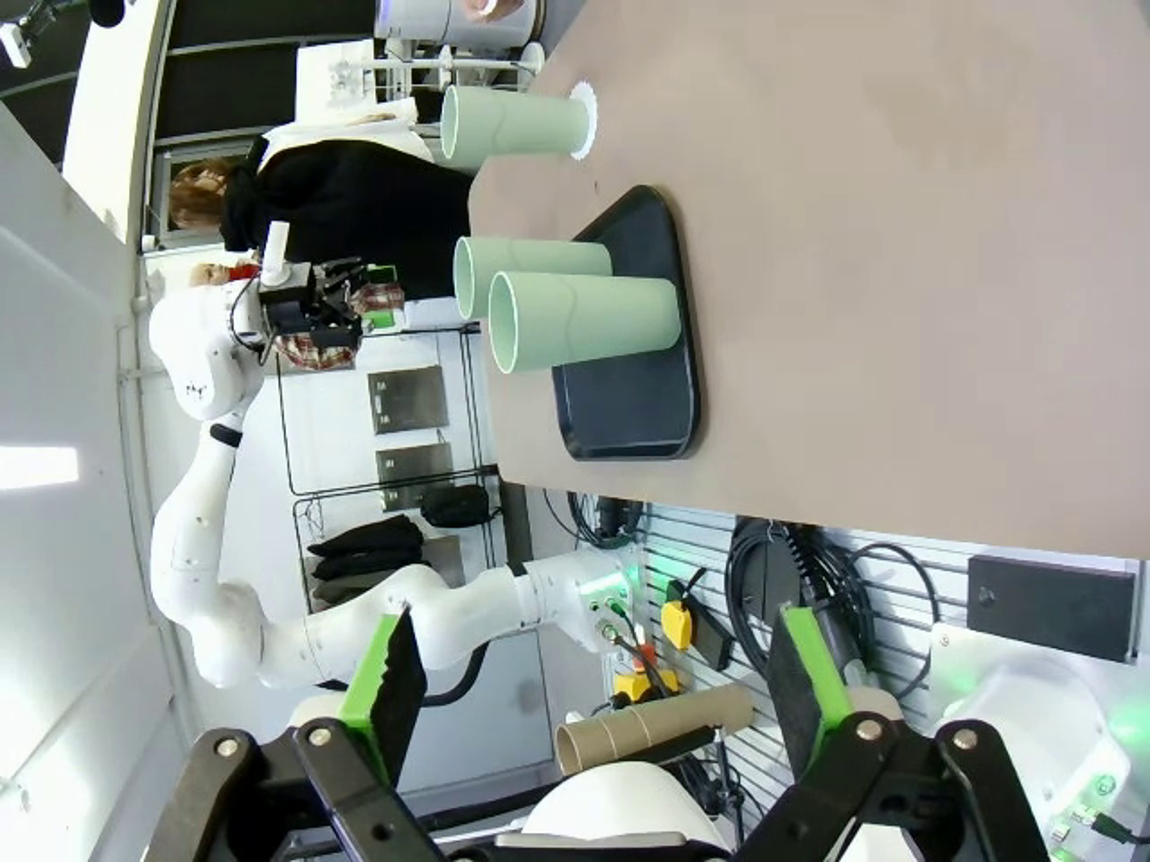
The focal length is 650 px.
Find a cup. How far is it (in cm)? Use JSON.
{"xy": [552, 318], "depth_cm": 51.3}
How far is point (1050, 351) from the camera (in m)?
0.26
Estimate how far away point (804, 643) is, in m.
0.12
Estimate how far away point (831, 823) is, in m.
0.08
